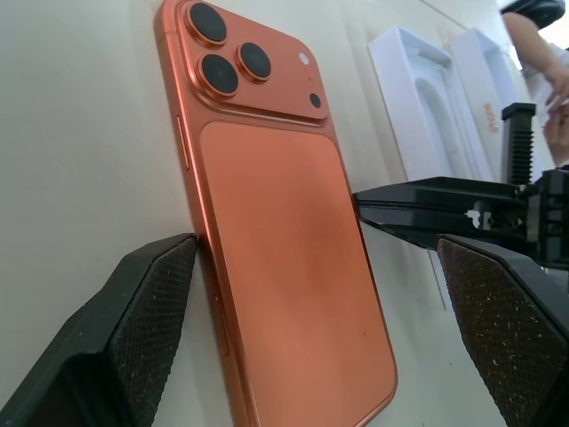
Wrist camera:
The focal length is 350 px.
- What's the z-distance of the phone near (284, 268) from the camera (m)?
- Roughly 0.111 metres.
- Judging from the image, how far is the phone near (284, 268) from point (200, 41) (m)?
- Roughly 0.078 metres.
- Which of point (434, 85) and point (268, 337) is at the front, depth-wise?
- Point (268, 337).
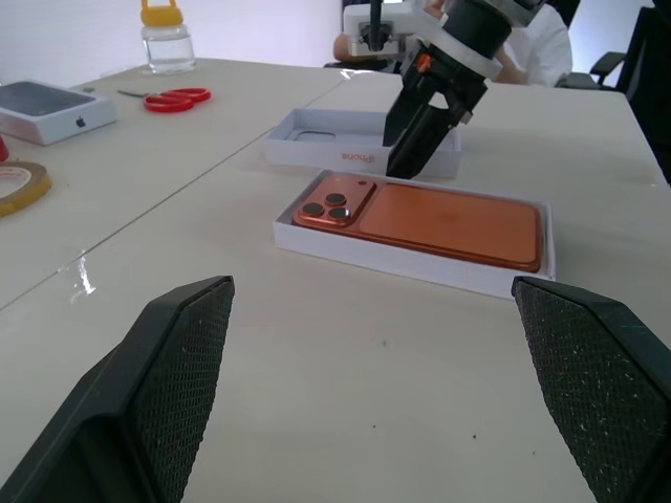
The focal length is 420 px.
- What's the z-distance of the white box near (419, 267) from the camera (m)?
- Roughly 0.253 metres.
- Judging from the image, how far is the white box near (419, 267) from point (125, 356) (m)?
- Roughly 0.208 metres.
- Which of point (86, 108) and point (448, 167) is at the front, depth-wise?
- Point (448, 167).
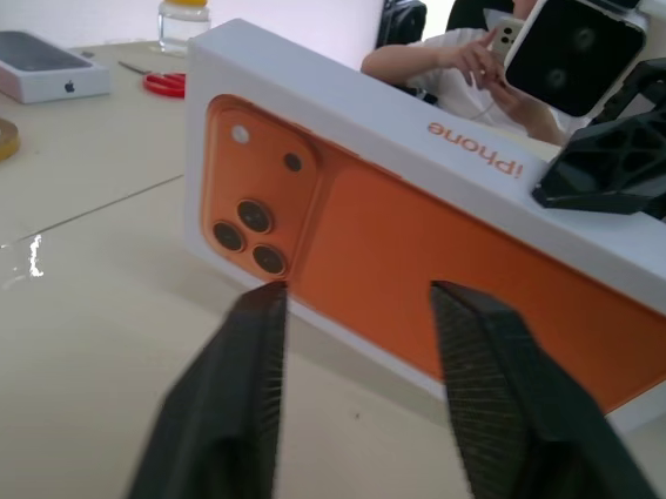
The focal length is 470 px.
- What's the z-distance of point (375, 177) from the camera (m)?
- Roughly 0.155 metres.
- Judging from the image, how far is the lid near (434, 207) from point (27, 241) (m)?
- Roughly 0.241 metres.
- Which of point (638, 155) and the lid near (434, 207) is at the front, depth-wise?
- Point (638, 155).
